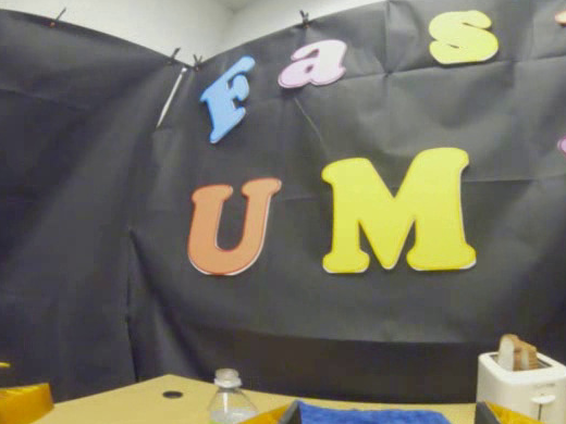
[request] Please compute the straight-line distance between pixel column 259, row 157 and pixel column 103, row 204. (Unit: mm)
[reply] 666 mm
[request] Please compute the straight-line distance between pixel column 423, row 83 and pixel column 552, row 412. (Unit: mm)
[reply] 956 mm
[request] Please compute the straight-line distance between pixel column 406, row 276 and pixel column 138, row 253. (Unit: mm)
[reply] 961 mm
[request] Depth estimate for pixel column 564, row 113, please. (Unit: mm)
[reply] 610 mm
